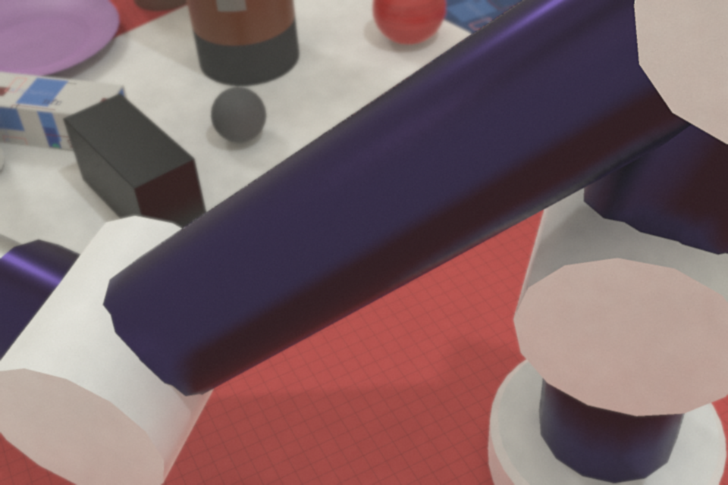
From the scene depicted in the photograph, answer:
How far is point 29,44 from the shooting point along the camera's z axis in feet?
2.840

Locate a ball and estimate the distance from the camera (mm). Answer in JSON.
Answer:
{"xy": [238, 114], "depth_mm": 719}

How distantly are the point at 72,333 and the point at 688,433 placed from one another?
31.1 centimetres

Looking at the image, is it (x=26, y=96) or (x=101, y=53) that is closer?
(x=26, y=96)

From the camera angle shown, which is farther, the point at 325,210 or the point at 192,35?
the point at 192,35

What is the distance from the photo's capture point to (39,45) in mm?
864

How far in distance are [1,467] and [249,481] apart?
0.469 ft

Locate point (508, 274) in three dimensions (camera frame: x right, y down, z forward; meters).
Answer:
(0.095, 0.021, 0.633)

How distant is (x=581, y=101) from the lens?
0.314m

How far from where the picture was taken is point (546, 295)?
0.380 m

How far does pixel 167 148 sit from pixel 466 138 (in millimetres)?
363

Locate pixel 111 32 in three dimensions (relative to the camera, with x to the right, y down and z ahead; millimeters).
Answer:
(-224, -186, 850)

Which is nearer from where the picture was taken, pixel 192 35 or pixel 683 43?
pixel 683 43

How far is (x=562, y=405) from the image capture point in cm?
46.0

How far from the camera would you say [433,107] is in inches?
13.40

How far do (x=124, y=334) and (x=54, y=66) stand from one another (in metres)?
0.474

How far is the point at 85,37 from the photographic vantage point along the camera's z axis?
868 mm

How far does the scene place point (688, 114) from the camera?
305mm
